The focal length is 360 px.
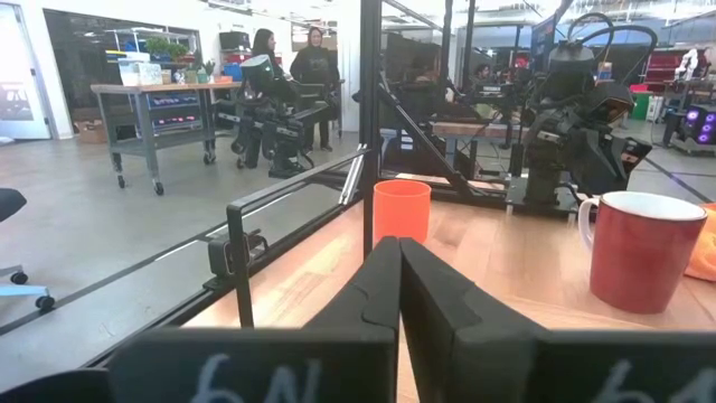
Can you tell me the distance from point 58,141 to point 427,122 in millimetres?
5611

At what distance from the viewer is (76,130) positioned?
5.04 m

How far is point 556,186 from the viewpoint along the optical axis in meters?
0.69

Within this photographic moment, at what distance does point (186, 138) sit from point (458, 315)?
15.253 feet

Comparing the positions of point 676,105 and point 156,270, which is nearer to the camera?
point 156,270

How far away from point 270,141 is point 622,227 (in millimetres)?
674

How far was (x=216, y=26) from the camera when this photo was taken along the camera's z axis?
16.679 ft

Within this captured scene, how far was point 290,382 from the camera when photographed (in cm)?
3.6

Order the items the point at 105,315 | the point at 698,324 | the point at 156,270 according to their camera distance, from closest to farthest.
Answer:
1. the point at 698,324
2. the point at 105,315
3. the point at 156,270

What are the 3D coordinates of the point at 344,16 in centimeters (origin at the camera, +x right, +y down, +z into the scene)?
(-18.7, -249.2, 484.8)

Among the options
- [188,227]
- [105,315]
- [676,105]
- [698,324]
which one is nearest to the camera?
[698,324]

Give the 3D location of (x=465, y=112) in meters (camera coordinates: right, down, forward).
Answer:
(0.632, -0.524, 2.120)

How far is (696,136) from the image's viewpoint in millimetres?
4883

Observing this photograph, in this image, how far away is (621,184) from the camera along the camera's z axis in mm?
478

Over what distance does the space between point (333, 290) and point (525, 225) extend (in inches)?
15.38

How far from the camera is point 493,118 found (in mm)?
1995

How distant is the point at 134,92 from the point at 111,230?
141.3 centimetres

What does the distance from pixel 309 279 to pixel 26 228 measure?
3499mm

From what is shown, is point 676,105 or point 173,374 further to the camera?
point 676,105

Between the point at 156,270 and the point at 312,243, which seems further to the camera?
the point at 156,270

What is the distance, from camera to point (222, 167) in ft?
15.28

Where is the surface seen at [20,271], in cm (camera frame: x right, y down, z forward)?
(-199.4, 41.0, 212.6)

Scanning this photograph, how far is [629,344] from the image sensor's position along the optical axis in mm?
34
